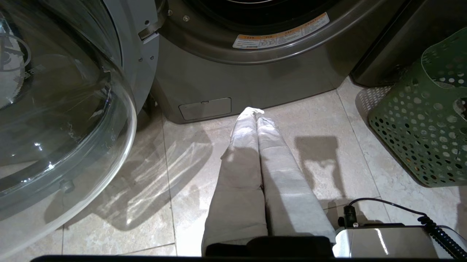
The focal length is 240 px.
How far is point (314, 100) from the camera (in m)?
0.876
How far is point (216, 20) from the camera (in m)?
0.480
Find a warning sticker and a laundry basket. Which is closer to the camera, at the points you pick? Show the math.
Warning sticker: pixel (247, 42), depth ≈ 55.7 cm
Laundry basket: pixel (417, 122), depth ≈ 62.5 cm
Compare the depths: 55.7 < 62.5
Answer: warning sticker
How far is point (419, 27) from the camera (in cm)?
63.0
